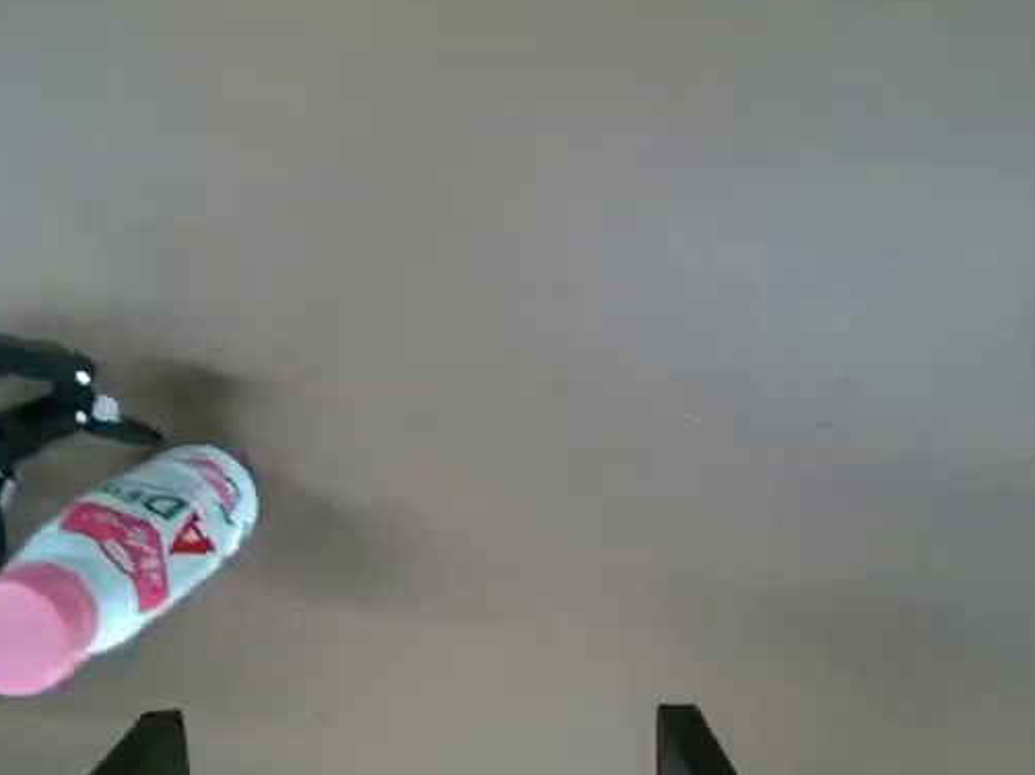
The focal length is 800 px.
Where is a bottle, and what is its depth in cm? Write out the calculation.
Location: (143, 538)
Endpoints: (63, 514), (146, 625)
Apparent span = √((146 − 63)² + (625 − 514)²) = 139 px
Physical span ≈ 5.4 cm
Distance from the camera = focal length × physical span ÷ apparent span = 800 × 5.4 ÷ 139 = 31.1 cm
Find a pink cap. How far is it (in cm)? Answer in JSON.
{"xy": [23, 631], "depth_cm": 26.1}
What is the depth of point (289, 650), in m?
0.465
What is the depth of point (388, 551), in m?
0.457
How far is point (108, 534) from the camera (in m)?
0.310
